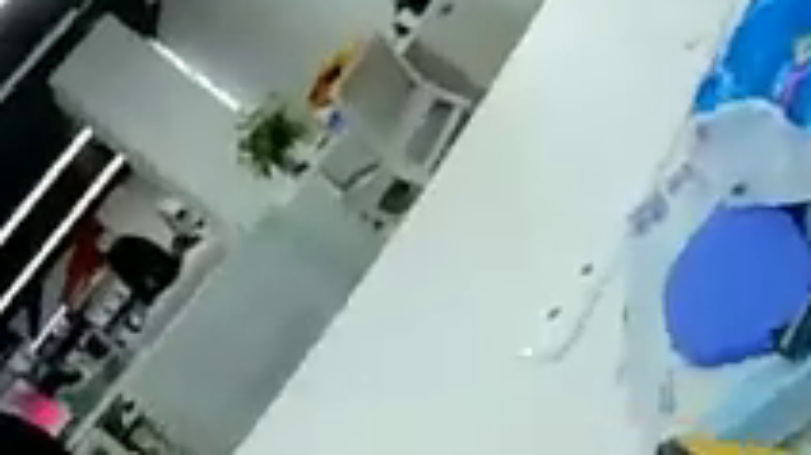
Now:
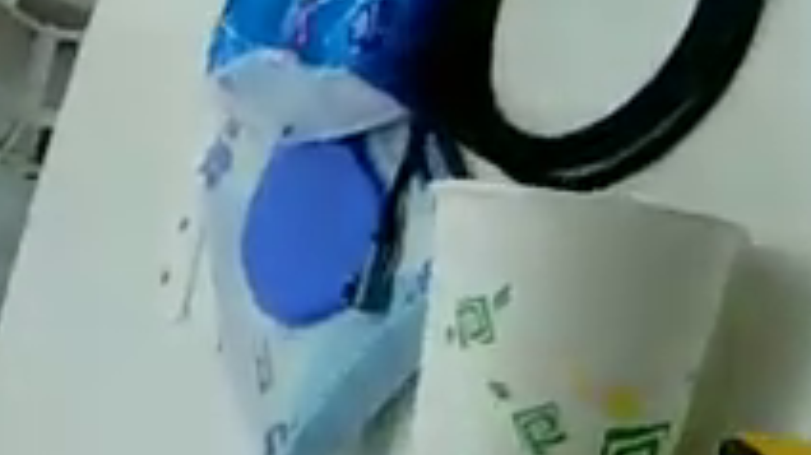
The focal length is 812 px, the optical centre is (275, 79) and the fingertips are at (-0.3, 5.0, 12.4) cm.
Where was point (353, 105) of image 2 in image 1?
out of view
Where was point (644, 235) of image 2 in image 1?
out of view
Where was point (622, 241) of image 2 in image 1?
out of view
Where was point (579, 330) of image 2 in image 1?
out of view
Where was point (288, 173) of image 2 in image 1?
[723, 232]
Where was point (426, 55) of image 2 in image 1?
out of view
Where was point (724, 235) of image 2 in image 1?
out of view
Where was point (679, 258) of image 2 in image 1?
out of view
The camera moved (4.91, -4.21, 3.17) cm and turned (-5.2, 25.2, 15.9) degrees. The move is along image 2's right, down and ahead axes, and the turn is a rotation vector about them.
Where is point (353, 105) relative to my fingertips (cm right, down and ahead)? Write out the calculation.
In image 1: out of view, so can't triangulate
Depth ≈ 29.3 cm
Right of the camera = (x - centre x) · depth / focal length = (353 - 275) · 29.3 / 812 = 2.8 cm
Down from the camera = (y - centre y) · depth / focal length = (105 - 79) · 29.3 / 812 = 0.9 cm
Offset = (right, down, depth) - fingertips = (2.8, 0.9, 29.3) - (-0.3, 5.0, 12.4) = (3.1, -4.1, 16.9) cm
Is that point where the fingertips would close? no
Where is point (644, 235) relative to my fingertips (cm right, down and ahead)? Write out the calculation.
In image 1: out of view, so can't triangulate
Depth ≈ 13.0 cm
Right of the camera ≈ 6.5 cm
Down from the camera ≈ 2.7 cm
Offset = (right, down, depth) - fingertips = (6.5, 2.7, 13.0) - (-0.3, 5.0, 12.4) = (6.8, -2.3, 0.6) cm
Is that point where the fingertips would close? no
